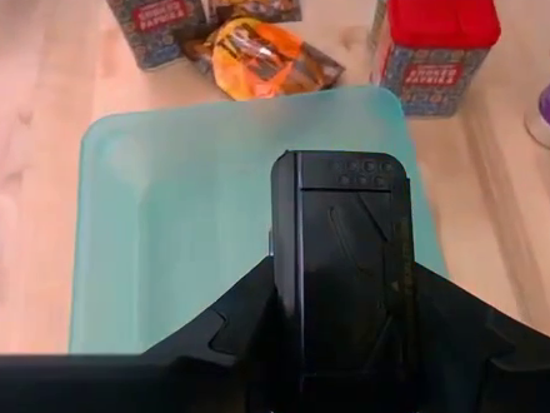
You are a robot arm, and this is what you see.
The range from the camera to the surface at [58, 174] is 305 millimetres.
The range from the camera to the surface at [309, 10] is 354 millimetres.
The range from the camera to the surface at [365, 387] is 77 millimetres.
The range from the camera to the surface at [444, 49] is 239 millimetres.
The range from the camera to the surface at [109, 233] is 250 millimetres.
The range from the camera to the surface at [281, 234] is 88 millimetres.
